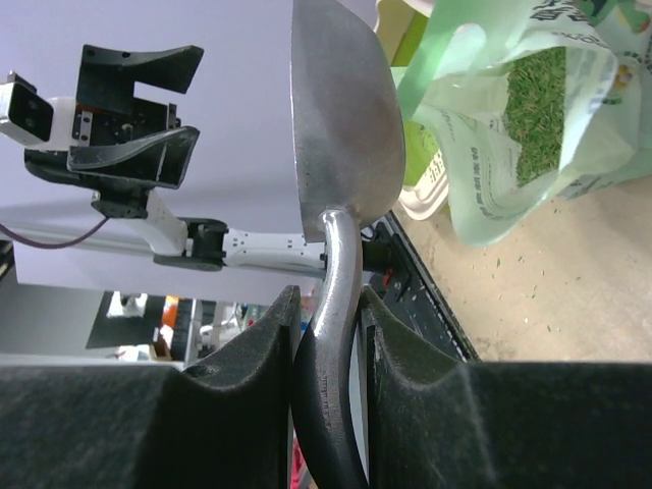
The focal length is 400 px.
Seen from the camera, which is farther off, pixel (172, 31) or pixel (283, 125)? Tell me briefly.
Pixel (283, 125).
distance from camera to pixel (370, 200), in inches? Roughly is fine. Tell me briefly.
Somewhere near 6 inches.
Work out whether pixel (183, 76) or pixel (282, 308) is the more distant one. Tell me briefly.
Pixel (183, 76), it's more distant.
Is it the case that pixel (498, 288) is closer to the camera than pixel (281, 30)?
Yes.
